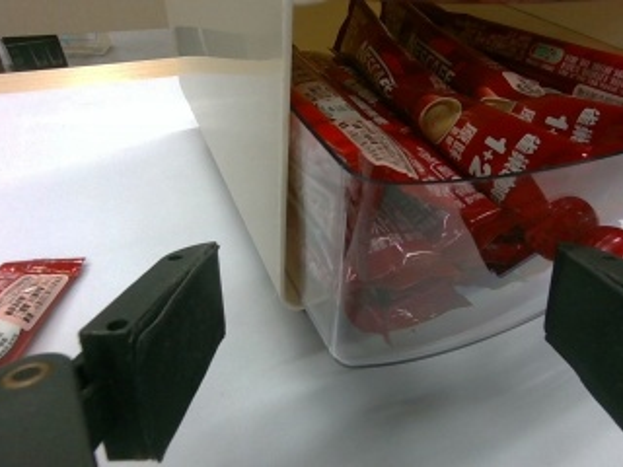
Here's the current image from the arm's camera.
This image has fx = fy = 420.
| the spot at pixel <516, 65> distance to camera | 15.1 centimetres |
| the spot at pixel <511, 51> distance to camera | 15.3 centimetres |
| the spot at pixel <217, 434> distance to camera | 12.0 centimetres |
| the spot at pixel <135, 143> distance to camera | 23.0 centimetres |
